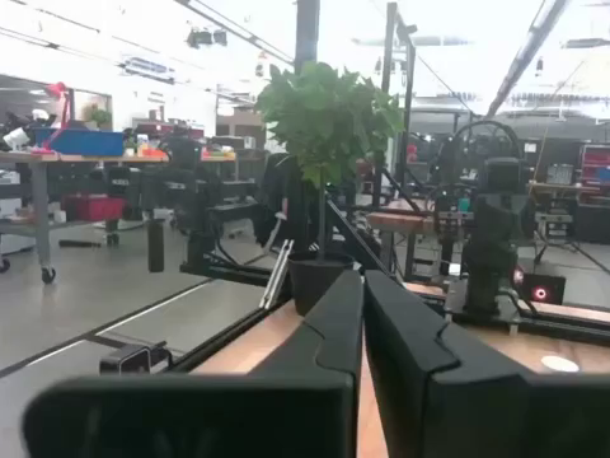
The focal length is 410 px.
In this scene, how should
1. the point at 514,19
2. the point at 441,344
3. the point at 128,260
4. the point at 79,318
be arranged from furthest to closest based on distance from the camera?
1. the point at 514,19
2. the point at 128,260
3. the point at 79,318
4. the point at 441,344

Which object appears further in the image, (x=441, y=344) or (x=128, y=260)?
(x=128, y=260)

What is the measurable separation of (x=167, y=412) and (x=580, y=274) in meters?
4.37

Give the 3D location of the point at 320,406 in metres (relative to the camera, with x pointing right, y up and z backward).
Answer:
(0.001, -0.015, -0.034)

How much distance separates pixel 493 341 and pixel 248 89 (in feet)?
15.89

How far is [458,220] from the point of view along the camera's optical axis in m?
0.60

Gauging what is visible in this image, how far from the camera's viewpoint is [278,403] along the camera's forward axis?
0.03 meters

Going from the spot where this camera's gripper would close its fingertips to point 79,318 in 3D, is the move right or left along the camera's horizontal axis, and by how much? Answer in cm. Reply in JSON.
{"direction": "left", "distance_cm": 138.3}

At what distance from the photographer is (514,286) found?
0.74m

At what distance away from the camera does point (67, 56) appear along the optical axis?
465.5cm

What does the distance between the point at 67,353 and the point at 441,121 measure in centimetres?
409.8

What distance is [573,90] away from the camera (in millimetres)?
4400

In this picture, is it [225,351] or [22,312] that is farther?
[22,312]

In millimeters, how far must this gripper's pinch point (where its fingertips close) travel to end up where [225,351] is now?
503

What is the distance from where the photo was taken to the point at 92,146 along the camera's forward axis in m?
3.01

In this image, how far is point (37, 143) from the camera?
287.5 centimetres

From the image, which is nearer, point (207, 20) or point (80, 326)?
point (80, 326)

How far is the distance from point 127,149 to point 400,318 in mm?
3706

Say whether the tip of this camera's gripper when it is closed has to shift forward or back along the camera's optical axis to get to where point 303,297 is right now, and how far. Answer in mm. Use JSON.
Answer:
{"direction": "forward", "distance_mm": 595}

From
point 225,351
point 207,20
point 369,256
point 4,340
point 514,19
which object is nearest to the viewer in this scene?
point 225,351

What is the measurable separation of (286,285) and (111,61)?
4973 millimetres

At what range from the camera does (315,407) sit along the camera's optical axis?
34mm

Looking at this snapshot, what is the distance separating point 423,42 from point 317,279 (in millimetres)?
4422

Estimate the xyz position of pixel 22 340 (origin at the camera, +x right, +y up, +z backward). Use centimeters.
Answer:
(-151.7, -59.8, -227.6)

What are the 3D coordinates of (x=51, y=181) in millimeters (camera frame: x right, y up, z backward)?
(-1986, 374, -3316)

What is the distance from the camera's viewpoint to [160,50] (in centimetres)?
485.4

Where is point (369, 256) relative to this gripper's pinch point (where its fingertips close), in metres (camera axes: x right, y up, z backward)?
(0.105, -0.033, -0.664)
